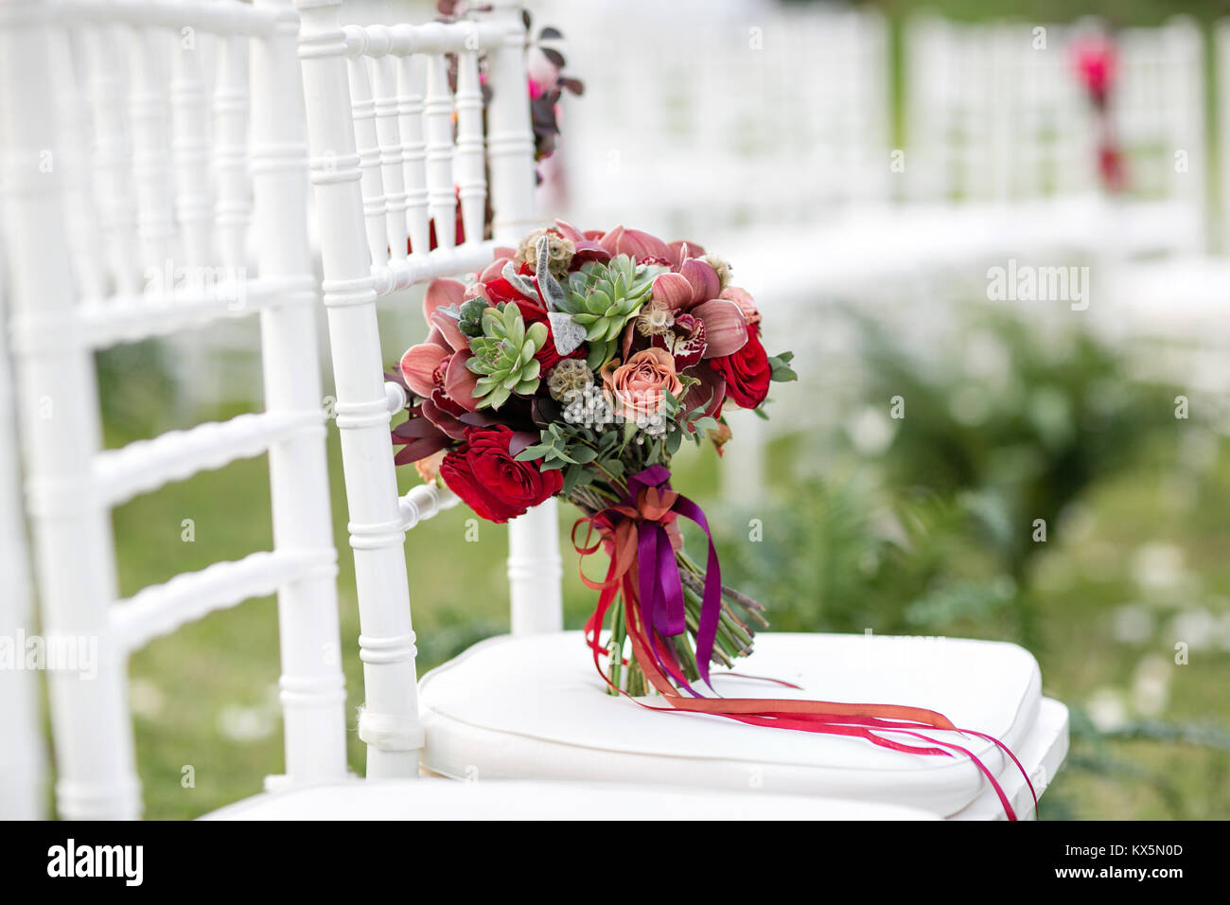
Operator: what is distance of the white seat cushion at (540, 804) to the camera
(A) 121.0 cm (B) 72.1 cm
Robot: A
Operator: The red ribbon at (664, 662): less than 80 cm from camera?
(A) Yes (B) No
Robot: B
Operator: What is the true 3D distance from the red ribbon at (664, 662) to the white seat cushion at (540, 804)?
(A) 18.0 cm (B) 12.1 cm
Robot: A
